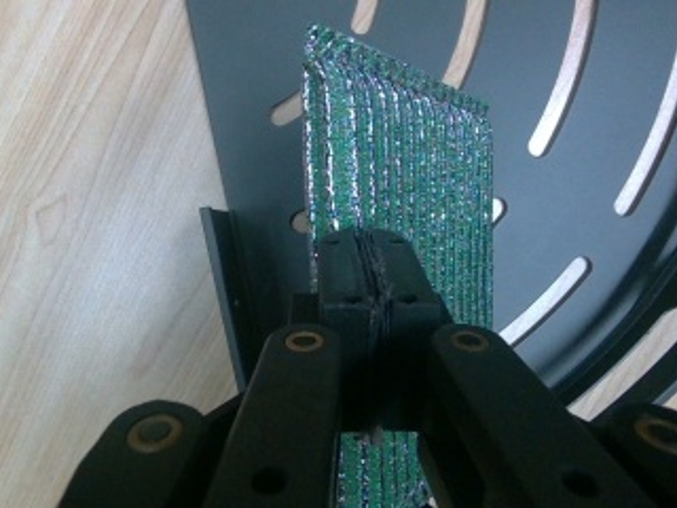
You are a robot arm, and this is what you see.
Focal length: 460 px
> what is distance between the surface at column 584, row 53 and the surface at column 47, row 244
A. 21.7 cm
B. 13.4 cm
C. 8.3 cm
A.
> Need the closer of the surface at column 436, row 398 and the surface at column 601, row 462 to the camera.
A. the surface at column 436, row 398
B. the surface at column 601, row 462
B.
> Estimate the camera's range to the surface at column 47, row 244.
A. 37.5 cm
B. 80.9 cm
C. 17.4 cm
C.
> Do you think the surface at column 316, row 356 or the surface at column 584, row 53 is closer to the camera?
A. the surface at column 316, row 356
B. the surface at column 584, row 53
A.
> The surface at column 375, row 343 is how far from the camera?
A. 8.3 cm
B. 17.3 cm
A.
> How far off is the surface at column 212, row 314 from whoever took this picture?
A. 10.9 cm
B. 17.8 cm
B.
